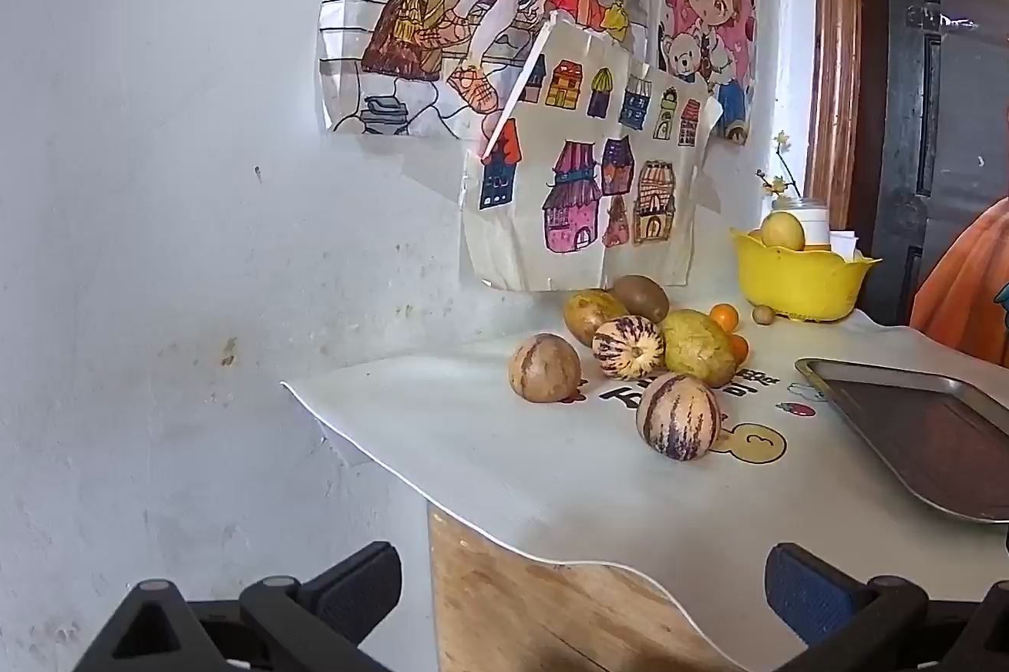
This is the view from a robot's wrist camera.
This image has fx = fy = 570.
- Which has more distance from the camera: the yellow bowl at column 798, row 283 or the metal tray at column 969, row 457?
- the yellow bowl
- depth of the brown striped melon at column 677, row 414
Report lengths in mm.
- about 309 mm
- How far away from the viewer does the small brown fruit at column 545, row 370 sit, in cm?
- about 37.1 cm
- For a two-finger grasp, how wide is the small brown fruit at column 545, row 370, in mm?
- about 47 mm
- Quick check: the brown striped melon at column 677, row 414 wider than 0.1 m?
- no
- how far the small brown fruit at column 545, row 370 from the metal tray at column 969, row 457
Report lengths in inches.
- about 12.5 in
